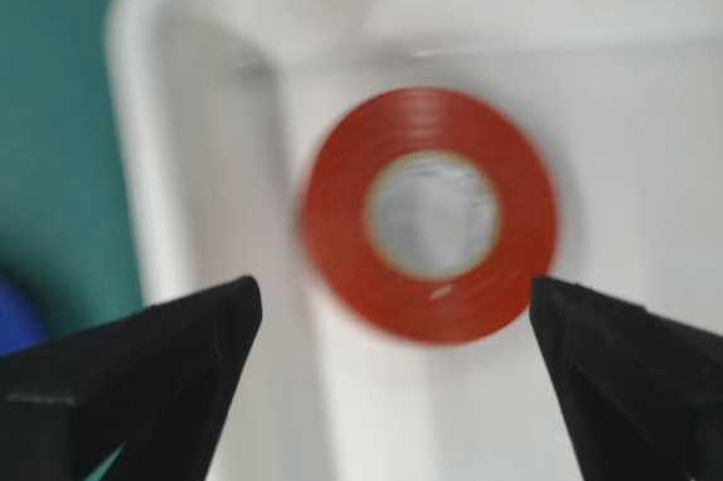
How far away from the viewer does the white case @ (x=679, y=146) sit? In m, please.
0.259 m

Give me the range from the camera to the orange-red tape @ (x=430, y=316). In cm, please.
22.7 cm

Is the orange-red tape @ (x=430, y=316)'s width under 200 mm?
Yes

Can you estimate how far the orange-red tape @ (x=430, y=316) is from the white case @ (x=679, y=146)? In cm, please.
10.1 cm

